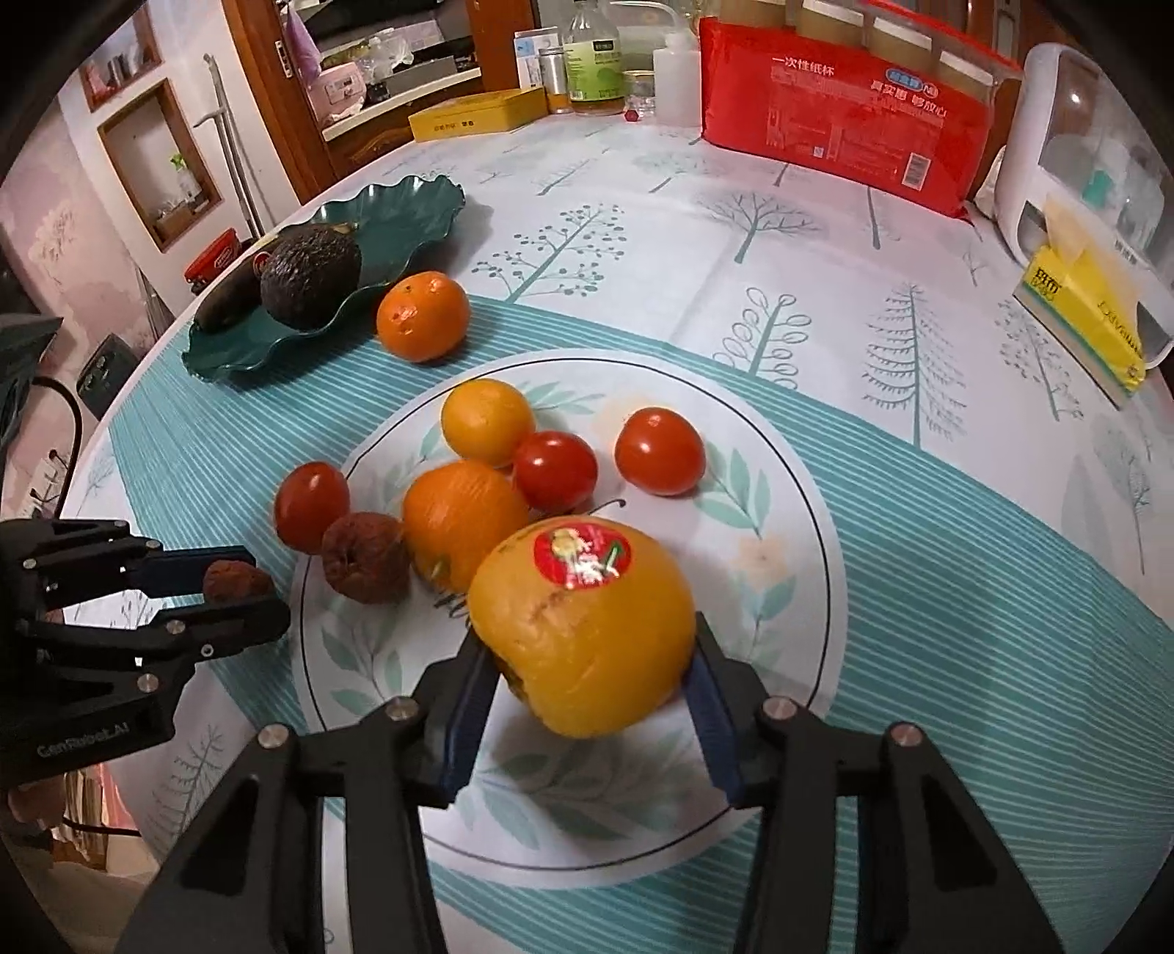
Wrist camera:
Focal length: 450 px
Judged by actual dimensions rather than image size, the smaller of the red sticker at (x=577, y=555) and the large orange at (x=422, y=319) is the red sticker.
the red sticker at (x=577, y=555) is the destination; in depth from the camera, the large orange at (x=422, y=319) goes closer
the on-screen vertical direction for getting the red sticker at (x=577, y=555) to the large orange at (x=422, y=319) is up
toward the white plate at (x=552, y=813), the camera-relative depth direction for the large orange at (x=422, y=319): closer
